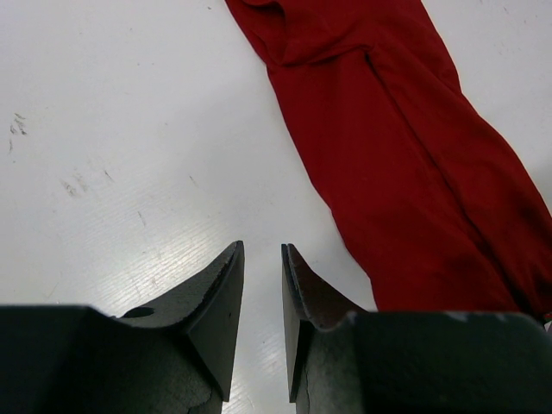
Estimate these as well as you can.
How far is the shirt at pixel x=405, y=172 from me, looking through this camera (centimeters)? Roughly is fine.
I'd estimate 36 centimeters.
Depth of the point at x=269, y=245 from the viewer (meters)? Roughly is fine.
Looks like 0.35 meters.
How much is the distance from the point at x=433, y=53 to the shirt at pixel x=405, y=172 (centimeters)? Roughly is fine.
~15 centimeters
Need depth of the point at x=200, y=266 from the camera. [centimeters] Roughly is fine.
About 34 centimeters.
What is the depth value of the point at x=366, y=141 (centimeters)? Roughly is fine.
Somewhere near 36 centimeters.
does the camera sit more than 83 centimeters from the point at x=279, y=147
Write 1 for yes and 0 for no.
0
